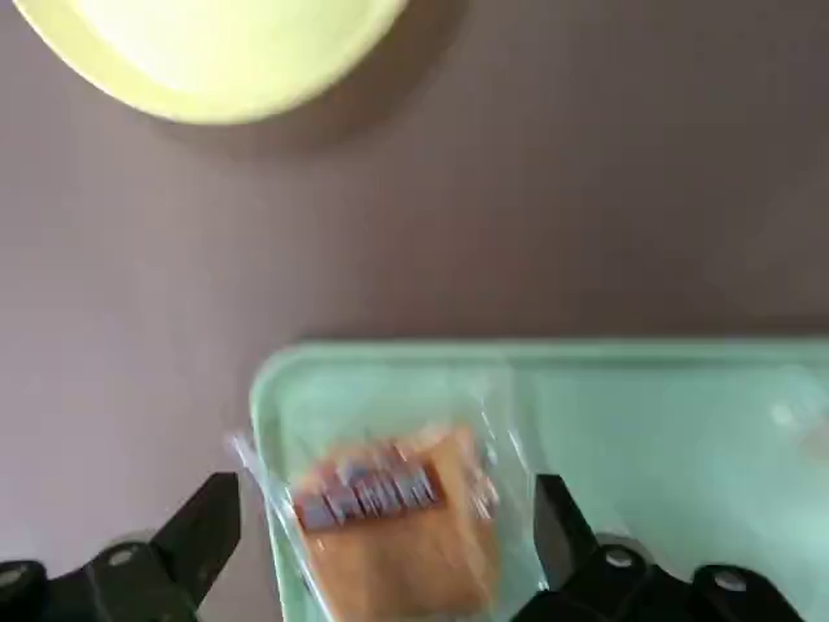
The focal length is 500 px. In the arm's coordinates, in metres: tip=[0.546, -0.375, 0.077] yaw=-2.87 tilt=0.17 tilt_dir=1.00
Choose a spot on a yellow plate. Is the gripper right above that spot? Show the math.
Yellow plate: pixel (194, 61)
Going straight down, the gripper lands at: (423, 389)
Offset right in the image ≈ -0.095 m
Offset up in the image ≈ 0.141 m
Image right, in the arm's axes = (cos(yaw), sin(yaw)) = (cos(-2.87), sin(-2.87)) = (-0.963, -0.268)
Image up, in the arm's axes = (-sin(yaw), cos(yaw)) = (0.268, -0.963)
Move = offset right × image right + offset up × image up = -0.095 × (-0.963, -0.268) + 0.141 × (0.268, -0.963) = (0.129, -0.110) m
New position = tip + move = (0.546, -0.375) + (0.129, -0.110) = (0.675, -0.485) m
Length of the move = √(0.129² + (-0.110)²) = 0.170 m
Lined up (within 0.02 m)? 0.170 ≥ 0.02, so no
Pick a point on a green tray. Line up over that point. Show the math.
Green tray: pixel (687, 446)
Going straight down, the gripper lands at: (423, 389)
Offset right in the image ≈ 0.117 m
Offset up in the image ≈ -0.021 m
Image right, in the arm's axes = (cos(yaw), sin(yaw)) = (cos(-2.87), sin(-2.87)) = (-0.963, -0.268)
Image up, in the arm's axes = (-sin(yaw), cos(yaw)) = (0.268, -0.963)
Move = offset right × image right + offset up × image up = 0.117 × (-0.963, -0.268) + (-0.021) × (0.268, -0.963) = (-0.118, -0.011) m
New position = tip + move = (0.546, -0.375) + (-0.118, -0.011) = (0.428, -0.386) m
Length of the move = √((-0.118)² + (-0.011)²) = 0.119 m
Lined up before the move (within 0.02 m)? 0.119 ≥ 0.02, so no
